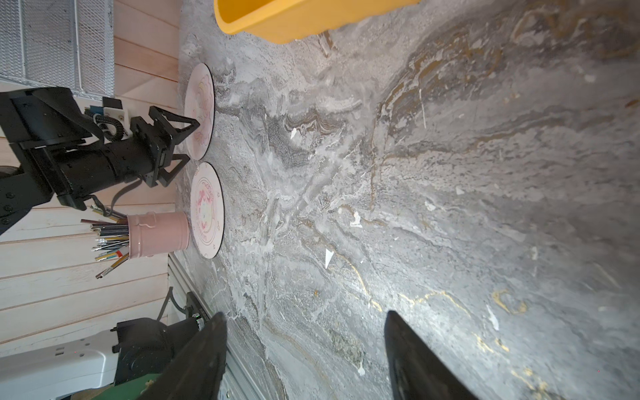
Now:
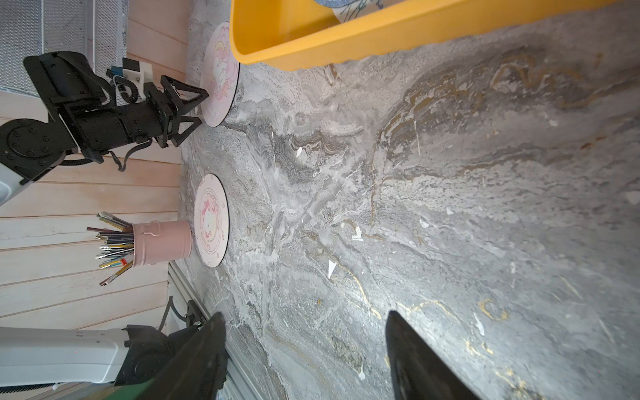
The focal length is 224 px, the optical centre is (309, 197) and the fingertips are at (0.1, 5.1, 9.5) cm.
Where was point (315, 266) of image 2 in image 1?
[311, 256]
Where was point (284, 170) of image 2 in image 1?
[278, 154]
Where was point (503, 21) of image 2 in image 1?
out of view
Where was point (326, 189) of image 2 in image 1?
[322, 172]
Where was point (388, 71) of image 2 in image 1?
[389, 35]
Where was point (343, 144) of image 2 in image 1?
[340, 121]
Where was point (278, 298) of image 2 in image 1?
[274, 289]
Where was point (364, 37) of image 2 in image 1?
out of view
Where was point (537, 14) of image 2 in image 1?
out of view
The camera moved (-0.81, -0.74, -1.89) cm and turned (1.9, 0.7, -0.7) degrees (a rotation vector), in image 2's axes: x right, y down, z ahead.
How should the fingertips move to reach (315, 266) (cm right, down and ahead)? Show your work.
In image 1: (311, 256)
Lens distortion: small
Without the rotation = (311, 256) rotated by (-1.9, -0.7, 0.7) degrees = (307, 264)
Parallax in x = 307 - 315 = -8 px, too small to triangulate
Depth: about 25.9 cm
Right of the camera: about 0.7 cm
Down from the camera: about 7.5 cm
Offset = (right, down, depth) - fingertips = (0.7, 7.5, 25.9) - (0.1, 5.1, 9.5) = (0.6, 2.4, 16.4) cm
Between the fingers? no
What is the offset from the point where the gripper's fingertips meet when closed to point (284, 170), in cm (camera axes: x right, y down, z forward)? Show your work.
In image 1: (278, 154)
Lens distortion: small
Without the rotation = (278, 154) rotated by (-1.9, -0.7, 0.7) degrees = (276, 161)
Parallax in y = 161 - 170 = -9 px, too small to triangulate
Depth: about 30.1 cm
Right of the camera: about -3.4 cm
Down from the camera: about -3.4 cm
Offset = (right, down, depth) - fingertips = (-3.4, -3.4, 30.1) - (0.1, 5.1, 9.5) = (-3.5, -8.5, 20.6) cm
Between the fingers? no
